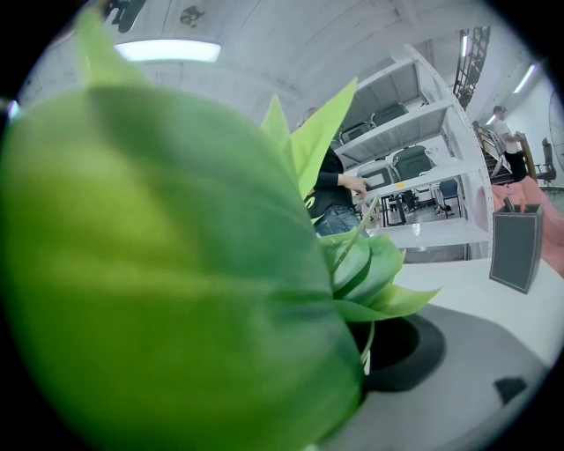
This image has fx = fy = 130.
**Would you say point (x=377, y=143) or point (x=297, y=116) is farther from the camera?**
point (x=297, y=116)

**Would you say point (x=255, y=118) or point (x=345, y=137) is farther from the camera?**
point (x=255, y=118)

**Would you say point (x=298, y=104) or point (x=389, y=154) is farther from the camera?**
point (x=298, y=104)

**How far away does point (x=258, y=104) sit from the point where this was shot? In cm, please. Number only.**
173

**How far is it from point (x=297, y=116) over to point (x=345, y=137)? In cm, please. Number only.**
162

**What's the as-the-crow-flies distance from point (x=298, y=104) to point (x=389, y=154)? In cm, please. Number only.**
166

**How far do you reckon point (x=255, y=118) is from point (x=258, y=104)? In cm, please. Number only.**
33

